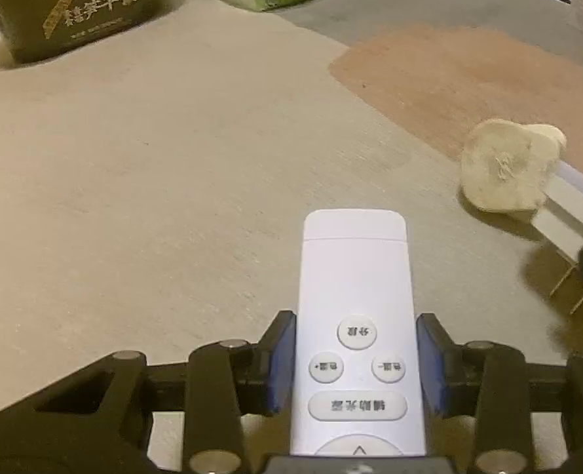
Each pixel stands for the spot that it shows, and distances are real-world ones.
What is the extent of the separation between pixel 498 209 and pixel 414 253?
0.045 meters

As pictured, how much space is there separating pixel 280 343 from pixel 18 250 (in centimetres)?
17.7

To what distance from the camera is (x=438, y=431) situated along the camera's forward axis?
0.147 meters

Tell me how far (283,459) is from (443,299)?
0.141 meters

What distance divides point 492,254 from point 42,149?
0.914ft

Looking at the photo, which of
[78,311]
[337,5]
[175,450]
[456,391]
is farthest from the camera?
[337,5]

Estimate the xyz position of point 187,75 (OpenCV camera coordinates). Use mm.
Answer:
(-79, -117, 342)

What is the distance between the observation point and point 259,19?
0.407m

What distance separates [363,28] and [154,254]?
272mm

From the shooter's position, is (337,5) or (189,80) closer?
(189,80)

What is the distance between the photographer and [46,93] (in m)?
0.347

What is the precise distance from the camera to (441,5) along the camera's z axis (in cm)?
42.0

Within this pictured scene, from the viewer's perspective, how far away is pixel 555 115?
279 millimetres

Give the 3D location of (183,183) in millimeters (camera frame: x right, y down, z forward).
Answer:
(-58, -28, 255)

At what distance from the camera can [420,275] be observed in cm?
20.2

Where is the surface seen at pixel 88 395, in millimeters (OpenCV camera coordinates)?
(-40, 31, 87)

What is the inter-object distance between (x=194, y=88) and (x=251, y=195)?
4.99 inches

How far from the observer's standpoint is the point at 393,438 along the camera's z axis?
0.397 ft

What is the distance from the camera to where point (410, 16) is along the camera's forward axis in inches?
15.71

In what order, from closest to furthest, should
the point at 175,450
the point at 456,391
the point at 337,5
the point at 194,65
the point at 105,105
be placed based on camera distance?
1. the point at 456,391
2. the point at 175,450
3. the point at 105,105
4. the point at 194,65
5. the point at 337,5

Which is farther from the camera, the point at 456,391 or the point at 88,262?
the point at 88,262

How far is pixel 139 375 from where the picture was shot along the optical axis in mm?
92
